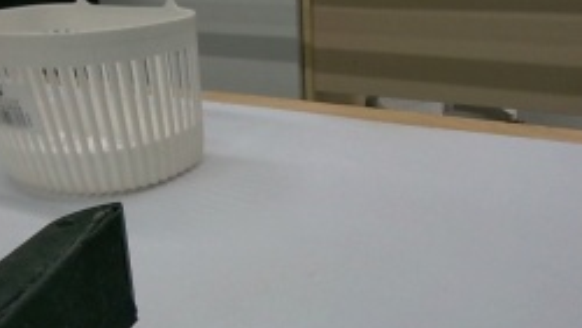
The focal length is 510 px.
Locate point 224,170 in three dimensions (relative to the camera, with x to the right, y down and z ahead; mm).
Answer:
(-45, 5, 354)

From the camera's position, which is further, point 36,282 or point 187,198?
point 187,198

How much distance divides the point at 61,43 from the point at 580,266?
0.29 m

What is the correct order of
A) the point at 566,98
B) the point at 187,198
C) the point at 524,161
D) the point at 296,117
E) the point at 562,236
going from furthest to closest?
1. the point at 566,98
2. the point at 296,117
3. the point at 524,161
4. the point at 187,198
5. the point at 562,236

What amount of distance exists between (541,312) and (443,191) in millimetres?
115

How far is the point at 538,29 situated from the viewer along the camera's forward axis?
1271 millimetres

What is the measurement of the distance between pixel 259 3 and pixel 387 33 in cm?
39.7

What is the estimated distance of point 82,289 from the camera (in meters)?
0.08

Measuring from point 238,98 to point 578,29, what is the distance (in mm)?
1044

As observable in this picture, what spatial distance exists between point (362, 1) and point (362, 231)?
1.27 m

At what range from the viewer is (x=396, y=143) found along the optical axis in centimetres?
38.7

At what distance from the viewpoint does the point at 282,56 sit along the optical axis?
62.26 inches

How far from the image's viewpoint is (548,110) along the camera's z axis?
1340 millimetres

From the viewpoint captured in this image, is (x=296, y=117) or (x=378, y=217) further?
(x=296, y=117)

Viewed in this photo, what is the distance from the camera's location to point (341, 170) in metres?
0.34

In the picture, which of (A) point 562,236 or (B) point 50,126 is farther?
(B) point 50,126

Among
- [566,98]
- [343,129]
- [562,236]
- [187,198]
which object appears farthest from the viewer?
[566,98]

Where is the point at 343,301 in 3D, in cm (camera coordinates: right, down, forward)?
(2.3, 6.1, 21.9)

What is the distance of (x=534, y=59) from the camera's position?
1.30 meters

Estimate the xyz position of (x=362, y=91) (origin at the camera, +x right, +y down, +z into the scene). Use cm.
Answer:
(21.9, -21.9, 154.8)

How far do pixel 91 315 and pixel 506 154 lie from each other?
33.7cm

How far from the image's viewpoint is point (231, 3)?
1582 millimetres

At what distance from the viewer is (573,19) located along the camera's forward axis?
122.8 cm
